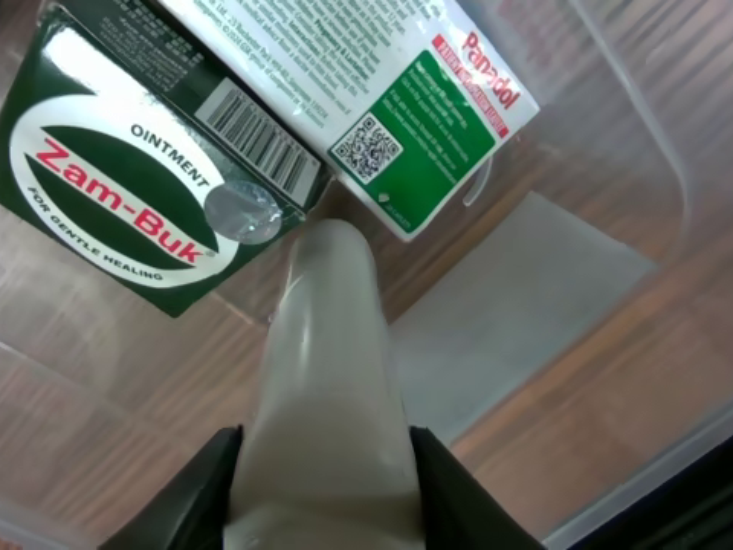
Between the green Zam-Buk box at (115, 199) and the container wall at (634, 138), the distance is 16.4 cm.
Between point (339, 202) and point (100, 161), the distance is 7.6 cm.
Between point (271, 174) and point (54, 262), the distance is 9.3 cm.
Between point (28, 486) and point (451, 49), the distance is 22.9 cm.
